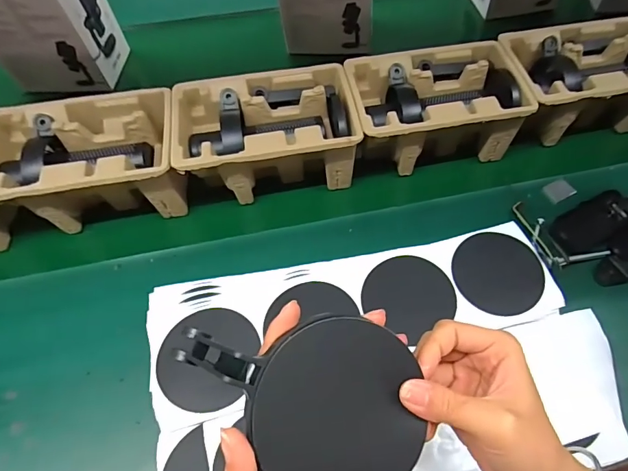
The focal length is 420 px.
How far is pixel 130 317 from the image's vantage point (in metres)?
0.512

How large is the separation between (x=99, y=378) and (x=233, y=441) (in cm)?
34.3

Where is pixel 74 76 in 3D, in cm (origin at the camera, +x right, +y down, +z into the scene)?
(-37.6, -25.2, 70.3)

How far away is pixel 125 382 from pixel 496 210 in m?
0.491

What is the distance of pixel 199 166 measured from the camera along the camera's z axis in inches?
19.61

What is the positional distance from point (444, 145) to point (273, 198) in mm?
256

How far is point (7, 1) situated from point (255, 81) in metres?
0.350

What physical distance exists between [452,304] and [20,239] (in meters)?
0.557

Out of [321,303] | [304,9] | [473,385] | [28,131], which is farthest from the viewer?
[304,9]

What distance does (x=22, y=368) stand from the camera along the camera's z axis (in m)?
0.493

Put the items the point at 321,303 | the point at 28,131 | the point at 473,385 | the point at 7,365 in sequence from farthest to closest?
1. the point at 28,131
2. the point at 7,365
3. the point at 321,303
4. the point at 473,385

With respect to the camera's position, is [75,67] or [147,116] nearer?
[147,116]

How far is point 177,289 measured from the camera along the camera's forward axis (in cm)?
45.3

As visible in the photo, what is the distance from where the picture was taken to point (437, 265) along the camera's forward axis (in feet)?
1.426

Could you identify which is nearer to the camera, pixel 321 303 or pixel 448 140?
pixel 321 303

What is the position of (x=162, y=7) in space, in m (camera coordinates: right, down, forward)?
(-0.258, -0.392, 0.750)

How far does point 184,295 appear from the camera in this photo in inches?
17.53

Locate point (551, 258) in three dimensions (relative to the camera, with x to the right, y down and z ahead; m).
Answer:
(0.283, 0.028, 0.474)

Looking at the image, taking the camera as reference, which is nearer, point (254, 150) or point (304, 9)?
point (254, 150)

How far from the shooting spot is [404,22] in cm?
109.4

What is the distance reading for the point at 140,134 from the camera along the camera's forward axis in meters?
0.562

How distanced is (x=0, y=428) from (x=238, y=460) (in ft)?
1.317

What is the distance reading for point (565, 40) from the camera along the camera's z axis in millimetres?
583
